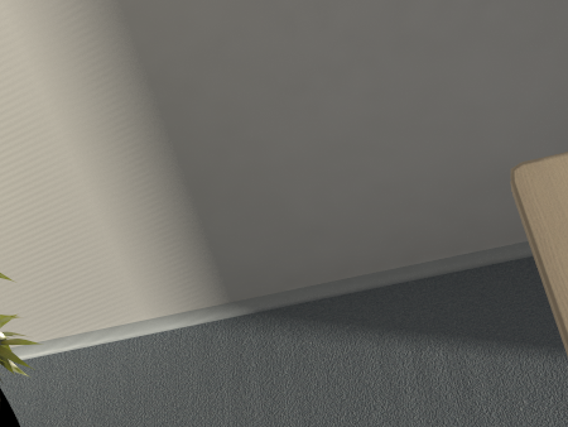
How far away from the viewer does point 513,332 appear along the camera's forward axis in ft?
9.56

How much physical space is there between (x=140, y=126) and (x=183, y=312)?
26.2 inches

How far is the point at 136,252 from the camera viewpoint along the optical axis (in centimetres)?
302

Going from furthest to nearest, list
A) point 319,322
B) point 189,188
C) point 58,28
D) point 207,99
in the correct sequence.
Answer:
point 319,322
point 189,188
point 207,99
point 58,28

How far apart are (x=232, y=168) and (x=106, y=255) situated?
0.45 meters

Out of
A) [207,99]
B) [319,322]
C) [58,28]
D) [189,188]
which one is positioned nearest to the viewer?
[58,28]

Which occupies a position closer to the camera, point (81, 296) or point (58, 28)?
point (58, 28)

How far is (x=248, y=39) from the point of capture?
2605mm

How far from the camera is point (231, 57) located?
2632mm

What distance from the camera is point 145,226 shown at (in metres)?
2.96

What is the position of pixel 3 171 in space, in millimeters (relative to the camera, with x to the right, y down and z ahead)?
(-714, -109, 2799)

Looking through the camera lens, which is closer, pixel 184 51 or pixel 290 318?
pixel 184 51

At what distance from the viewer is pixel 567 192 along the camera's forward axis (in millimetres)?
1124

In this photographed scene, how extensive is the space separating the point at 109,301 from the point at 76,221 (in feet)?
1.02

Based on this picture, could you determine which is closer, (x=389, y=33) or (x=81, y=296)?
(x=389, y=33)

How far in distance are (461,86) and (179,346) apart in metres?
1.05

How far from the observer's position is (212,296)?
10.3 feet

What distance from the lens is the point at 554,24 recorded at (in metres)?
2.65

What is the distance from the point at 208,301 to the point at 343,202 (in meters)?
0.50

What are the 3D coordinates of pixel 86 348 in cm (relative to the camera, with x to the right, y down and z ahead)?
(-57, 39, 320)

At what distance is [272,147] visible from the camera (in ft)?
9.24

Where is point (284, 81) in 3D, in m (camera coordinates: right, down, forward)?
(0.00, -0.31, 2.69)

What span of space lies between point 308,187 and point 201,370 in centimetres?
59
